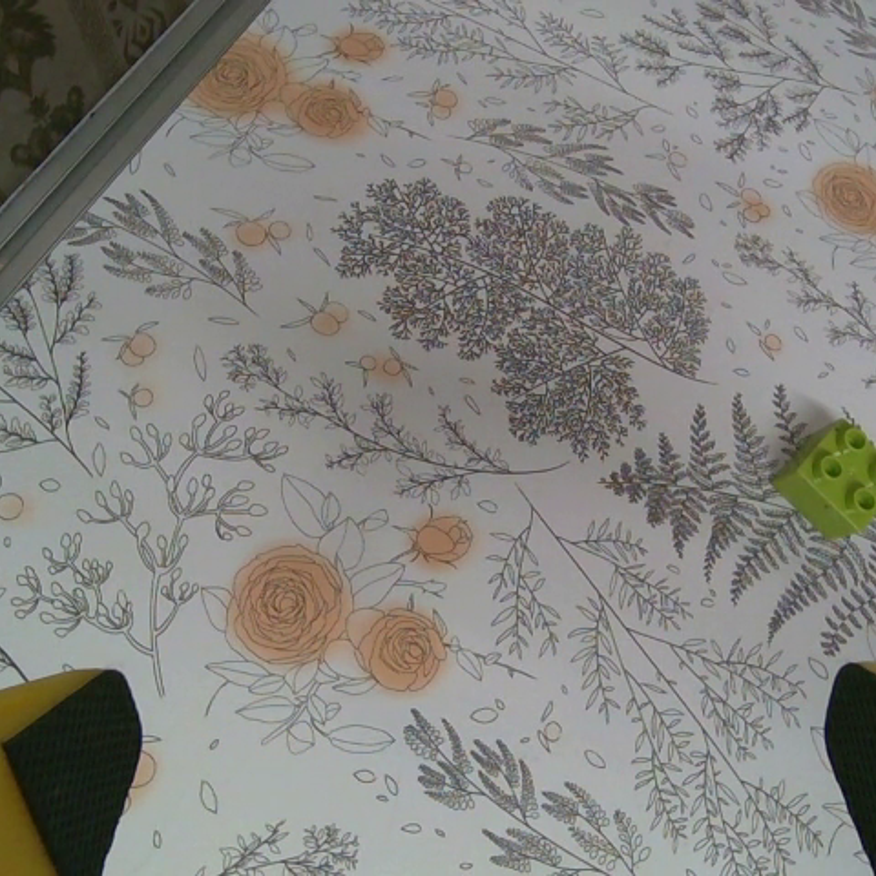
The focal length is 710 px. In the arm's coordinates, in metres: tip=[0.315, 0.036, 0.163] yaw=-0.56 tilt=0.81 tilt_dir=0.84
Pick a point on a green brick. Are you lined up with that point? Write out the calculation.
Green brick: at (838, 477)
Going straight down, the gripper lands at: (399, 698)
Error right in the picture ≈ 0.159 m
Error up in the picture ≈ 0.075 m
Picture right, in the arm's axes = (cos(yaw), sin(yaw)) = (cos(-0.56), sin(-0.56)) = (0.847, -0.531)
Picture up, in the arm's axes = (-sin(yaw), cos(yaw)) = (0.531, 0.847)
Move = error right * picture right + error up * picture up = 0.159 * (0.847, -0.531) + 0.075 * (0.531, 0.847) = (0.174, -0.021) m
New position = tip + move = (0.315, 0.036) + (0.174, -0.021) = (0.489, 0.015) m
Length of the move = sqrt(0.174^2 + (-0.021)^2) = 0.175 m
Lined up (within 0.02 m)? 0.175 >= 0.02, so no
